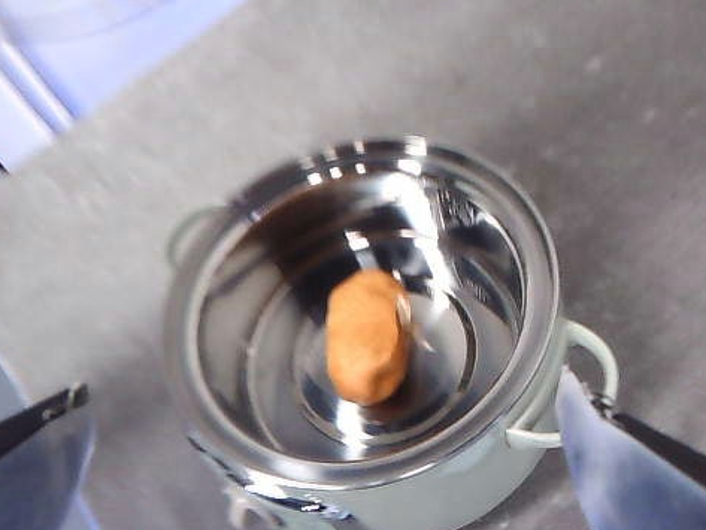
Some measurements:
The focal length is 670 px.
How far ahead of the fingertips, in the direction they point, is the potato located at (367,336) (m)? about 0.264 meters
Is the potato located at (367,336) left or right of the gripper, and by how much (m)? 0.022 meters to the right
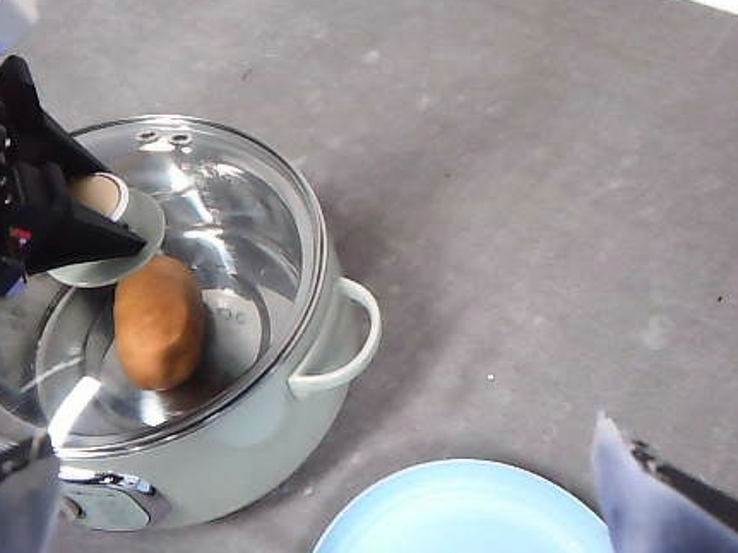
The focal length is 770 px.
How far ahead of the fingertips, in the direction they point, is the lid located at (237,223) (m)? about 0.411 meters
Is the potato located at (161,322) left or right of the gripper, and by how much (m)? 0.104 meters to the left
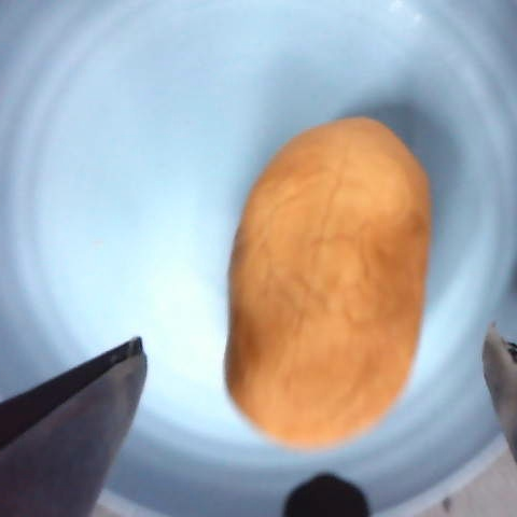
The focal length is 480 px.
How far ahead of the fingertips, in the direction they point, is the pale blue plate located at (95,162) (m)? about 0.059 meters
Is the pale blue plate located at (95,162) left or right of the gripper, and by how much (m)? 0.075 meters to the left
